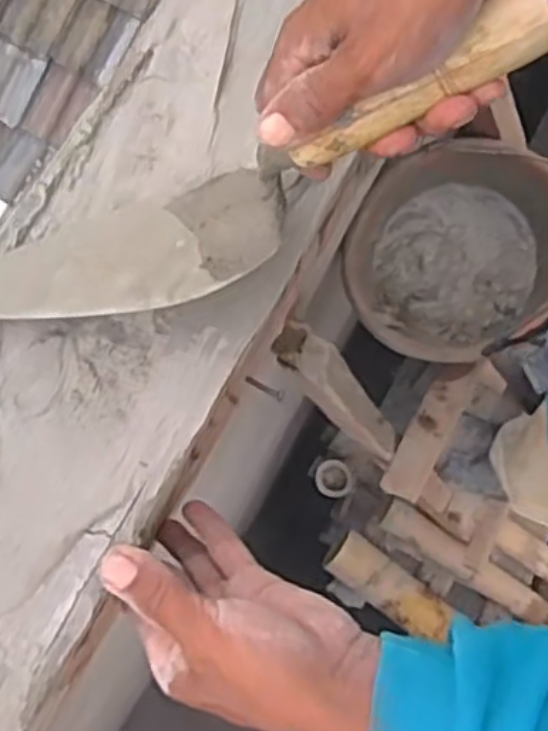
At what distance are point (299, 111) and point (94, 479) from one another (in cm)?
21.6

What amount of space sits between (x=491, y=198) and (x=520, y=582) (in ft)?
3.83

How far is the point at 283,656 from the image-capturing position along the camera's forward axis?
1.291 feet

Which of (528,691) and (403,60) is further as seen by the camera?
(528,691)

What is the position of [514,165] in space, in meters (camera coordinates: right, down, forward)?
(0.255, -0.212, 0.828)

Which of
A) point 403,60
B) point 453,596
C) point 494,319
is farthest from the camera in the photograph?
point 453,596

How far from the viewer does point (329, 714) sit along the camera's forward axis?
0.39 m

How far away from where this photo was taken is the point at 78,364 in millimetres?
436

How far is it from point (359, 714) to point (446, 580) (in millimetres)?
1502

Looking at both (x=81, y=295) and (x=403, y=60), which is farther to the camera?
(x=81, y=295)

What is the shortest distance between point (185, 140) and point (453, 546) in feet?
5.08

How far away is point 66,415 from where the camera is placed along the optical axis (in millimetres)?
434

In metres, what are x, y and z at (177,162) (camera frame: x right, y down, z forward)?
(-0.052, -0.109, 0.432)

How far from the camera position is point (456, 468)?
1270mm

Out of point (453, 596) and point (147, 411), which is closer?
point (147, 411)

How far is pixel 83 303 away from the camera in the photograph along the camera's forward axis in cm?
38.9

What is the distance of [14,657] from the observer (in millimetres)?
429

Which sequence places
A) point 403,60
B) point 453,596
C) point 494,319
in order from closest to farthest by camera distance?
point 403,60, point 494,319, point 453,596

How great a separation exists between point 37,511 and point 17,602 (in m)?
0.04

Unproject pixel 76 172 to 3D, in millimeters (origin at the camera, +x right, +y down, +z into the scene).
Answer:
(-108, -107, 449)

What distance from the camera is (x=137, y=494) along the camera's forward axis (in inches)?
16.87

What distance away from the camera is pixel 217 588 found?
0.47 meters

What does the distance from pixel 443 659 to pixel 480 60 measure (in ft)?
0.88
